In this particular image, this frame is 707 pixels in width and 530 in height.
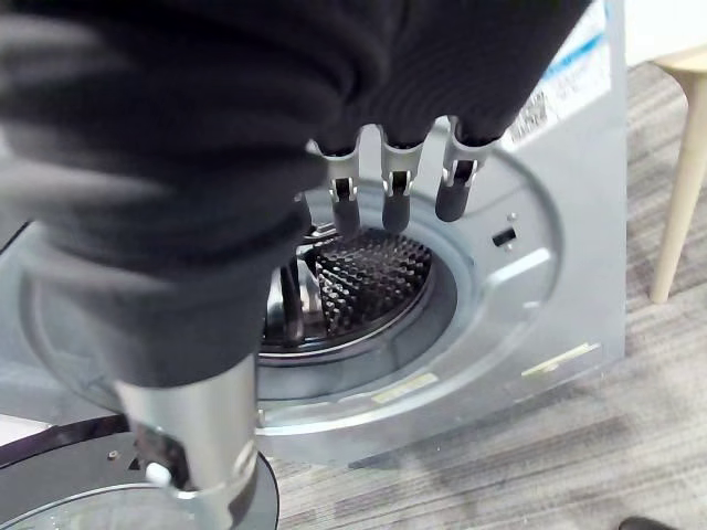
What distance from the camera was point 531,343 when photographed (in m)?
0.414

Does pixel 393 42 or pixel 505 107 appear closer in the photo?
pixel 393 42

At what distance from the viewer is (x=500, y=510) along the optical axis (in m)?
0.524

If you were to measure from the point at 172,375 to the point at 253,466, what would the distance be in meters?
0.039

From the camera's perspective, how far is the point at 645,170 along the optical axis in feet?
1.974

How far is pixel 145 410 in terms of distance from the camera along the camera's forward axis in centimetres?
6.5

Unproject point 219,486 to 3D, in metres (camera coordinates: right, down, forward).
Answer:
(-0.027, 0.046, 0.079)

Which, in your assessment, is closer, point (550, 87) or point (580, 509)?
point (550, 87)

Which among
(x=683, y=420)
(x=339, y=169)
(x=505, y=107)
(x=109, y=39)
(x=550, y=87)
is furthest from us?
(x=683, y=420)

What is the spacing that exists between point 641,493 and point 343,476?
481 millimetres

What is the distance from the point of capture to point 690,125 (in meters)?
0.296

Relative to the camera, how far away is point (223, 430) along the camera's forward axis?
0.073m

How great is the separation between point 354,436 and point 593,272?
0.408m

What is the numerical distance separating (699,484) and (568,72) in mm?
522

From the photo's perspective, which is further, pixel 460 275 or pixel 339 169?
pixel 460 275

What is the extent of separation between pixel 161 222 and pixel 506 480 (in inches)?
25.29

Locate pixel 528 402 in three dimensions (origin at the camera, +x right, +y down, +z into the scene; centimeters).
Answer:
(30.3, 19.2, 55.7)

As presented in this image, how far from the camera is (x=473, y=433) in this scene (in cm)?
59.0

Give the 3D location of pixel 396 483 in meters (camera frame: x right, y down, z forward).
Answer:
(0.107, 0.368, 0.641)

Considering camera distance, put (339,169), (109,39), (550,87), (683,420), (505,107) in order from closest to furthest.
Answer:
(109,39) < (505,107) < (339,169) < (550,87) < (683,420)

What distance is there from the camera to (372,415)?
0.514 metres

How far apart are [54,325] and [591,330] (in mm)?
542

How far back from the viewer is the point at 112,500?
0.283 meters
